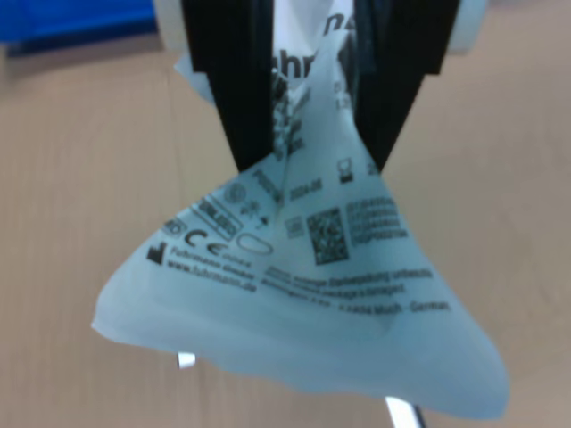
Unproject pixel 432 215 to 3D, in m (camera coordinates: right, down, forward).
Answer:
(0.074, 0.001, 0.284)

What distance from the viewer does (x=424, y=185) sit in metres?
0.295

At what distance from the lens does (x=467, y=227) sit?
0.278 metres

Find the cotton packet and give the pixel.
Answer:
[303, 293]

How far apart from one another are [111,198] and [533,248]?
219mm

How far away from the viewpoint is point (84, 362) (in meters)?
0.249

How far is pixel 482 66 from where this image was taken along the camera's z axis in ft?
1.140

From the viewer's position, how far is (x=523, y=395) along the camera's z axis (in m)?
0.230

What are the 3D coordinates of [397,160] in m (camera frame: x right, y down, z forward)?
(0.061, -0.029, 0.307)

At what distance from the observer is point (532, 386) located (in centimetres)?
23.1

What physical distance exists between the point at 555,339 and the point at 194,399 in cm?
15.8

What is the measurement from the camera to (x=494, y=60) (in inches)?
13.79

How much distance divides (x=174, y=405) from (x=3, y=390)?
7.7 cm

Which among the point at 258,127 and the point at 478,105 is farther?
the point at 478,105

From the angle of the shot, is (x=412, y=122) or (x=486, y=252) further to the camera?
(x=412, y=122)

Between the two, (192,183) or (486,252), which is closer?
(486,252)

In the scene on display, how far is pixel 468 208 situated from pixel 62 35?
0.284 m

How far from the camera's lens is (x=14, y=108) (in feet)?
1.142
